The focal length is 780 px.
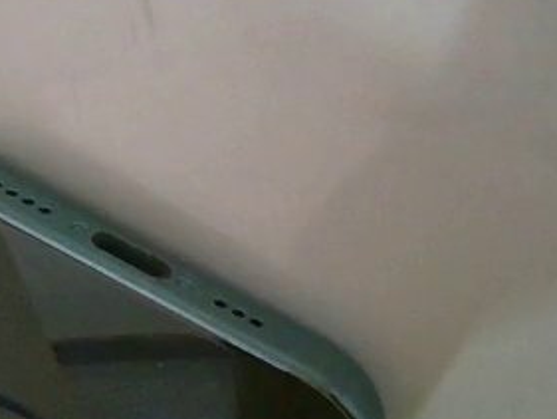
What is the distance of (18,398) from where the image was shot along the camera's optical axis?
0.309ft

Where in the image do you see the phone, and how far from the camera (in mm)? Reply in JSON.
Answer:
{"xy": [10, 378], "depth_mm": 94}

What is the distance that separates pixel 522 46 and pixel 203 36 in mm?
31

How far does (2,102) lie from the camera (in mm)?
93

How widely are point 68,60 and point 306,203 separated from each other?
0.103 ft

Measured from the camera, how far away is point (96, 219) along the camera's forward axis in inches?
3.62

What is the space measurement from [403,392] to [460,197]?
0.080ft

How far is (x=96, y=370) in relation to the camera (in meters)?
0.089

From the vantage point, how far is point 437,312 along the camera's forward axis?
83mm

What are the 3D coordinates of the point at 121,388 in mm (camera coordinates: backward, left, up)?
(-89, 18, -21)

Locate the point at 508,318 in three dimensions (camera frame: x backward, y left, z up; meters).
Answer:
(-0.080, -0.023, -0.011)

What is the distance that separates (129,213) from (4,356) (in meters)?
0.023

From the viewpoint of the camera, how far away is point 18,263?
0.087 metres

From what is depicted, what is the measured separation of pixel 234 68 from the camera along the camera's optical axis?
0.266ft

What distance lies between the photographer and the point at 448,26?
7.2 centimetres
